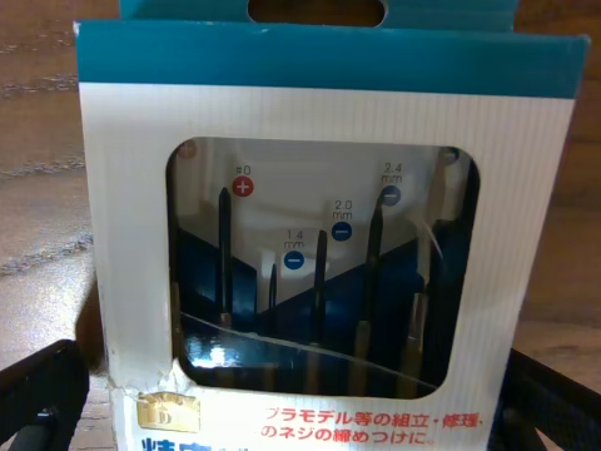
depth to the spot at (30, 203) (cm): 8.3
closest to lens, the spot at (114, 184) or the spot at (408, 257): spot at (114, 184)
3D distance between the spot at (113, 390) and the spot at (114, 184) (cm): 3.9
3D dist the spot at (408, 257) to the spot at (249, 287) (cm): 3.2
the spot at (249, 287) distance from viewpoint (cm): 8.3
